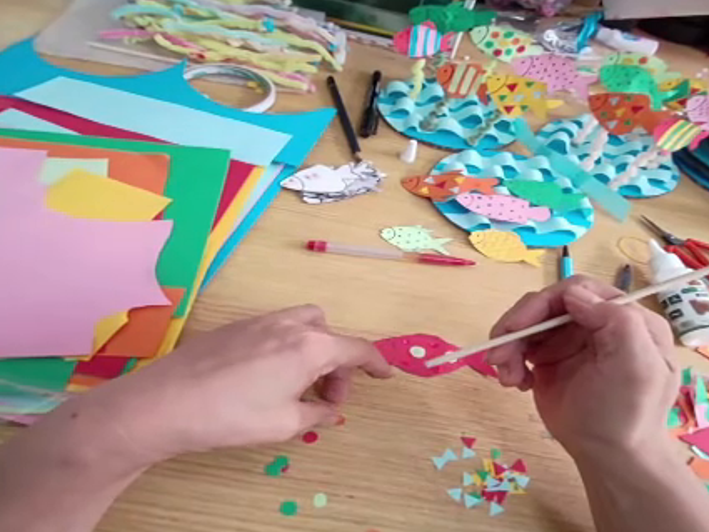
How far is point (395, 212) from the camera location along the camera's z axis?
418mm

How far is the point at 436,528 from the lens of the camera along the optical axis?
10.10 inches

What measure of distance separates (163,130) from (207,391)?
1.044 feet

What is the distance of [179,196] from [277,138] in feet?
0.367

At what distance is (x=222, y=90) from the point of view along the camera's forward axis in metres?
0.492

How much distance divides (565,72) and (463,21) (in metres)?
0.114

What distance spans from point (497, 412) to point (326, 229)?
20.6 centimetres

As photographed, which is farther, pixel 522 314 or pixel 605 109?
pixel 605 109

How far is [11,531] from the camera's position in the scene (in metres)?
0.176

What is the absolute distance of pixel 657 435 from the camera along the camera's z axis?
0.217 m

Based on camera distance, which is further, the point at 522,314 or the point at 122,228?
the point at 122,228

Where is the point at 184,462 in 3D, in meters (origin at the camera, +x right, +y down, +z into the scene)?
(-0.088, 0.136, 0.262)

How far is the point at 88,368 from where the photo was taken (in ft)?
0.931

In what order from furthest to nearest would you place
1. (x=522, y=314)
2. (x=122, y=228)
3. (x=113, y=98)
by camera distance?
(x=113, y=98) → (x=122, y=228) → (x=522, y=314)

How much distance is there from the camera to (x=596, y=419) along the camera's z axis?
8.61 inches

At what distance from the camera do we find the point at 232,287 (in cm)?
34.4

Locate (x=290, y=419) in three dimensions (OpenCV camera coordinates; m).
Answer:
(-0.028, 0.091, 0.225)

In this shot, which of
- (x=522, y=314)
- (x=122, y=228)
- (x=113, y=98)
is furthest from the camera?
(x=113, y=98)

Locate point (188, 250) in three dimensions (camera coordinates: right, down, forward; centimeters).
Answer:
(-10.9, -1.2, 34.9)

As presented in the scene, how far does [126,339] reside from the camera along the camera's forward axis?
11.70 inches

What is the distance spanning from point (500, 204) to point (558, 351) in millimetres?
194

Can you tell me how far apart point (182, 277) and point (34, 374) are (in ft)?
0.349
